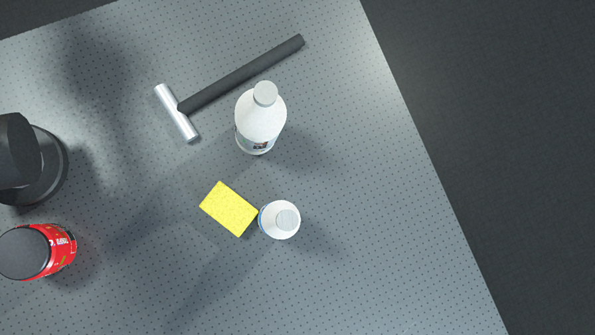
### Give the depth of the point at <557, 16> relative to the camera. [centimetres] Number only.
202.7

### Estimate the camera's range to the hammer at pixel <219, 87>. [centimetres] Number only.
83.7

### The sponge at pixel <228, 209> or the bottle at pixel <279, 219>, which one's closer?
bottle

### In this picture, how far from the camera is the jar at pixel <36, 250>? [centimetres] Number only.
68.3

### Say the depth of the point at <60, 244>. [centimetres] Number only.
72.7

